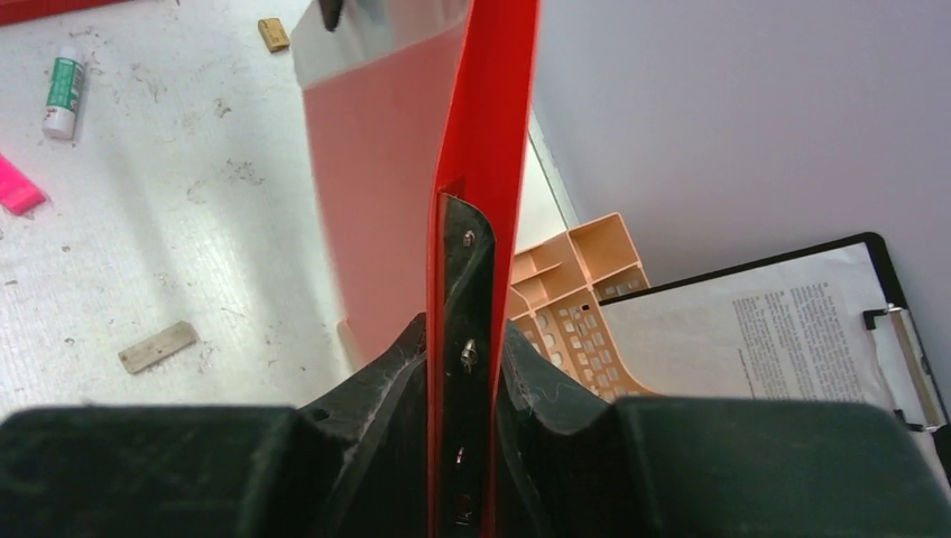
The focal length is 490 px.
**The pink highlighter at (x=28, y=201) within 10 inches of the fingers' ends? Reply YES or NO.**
NO

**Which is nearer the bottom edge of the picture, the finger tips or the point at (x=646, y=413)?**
the point at (x=646, y=413)

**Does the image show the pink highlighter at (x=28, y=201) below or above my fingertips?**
above

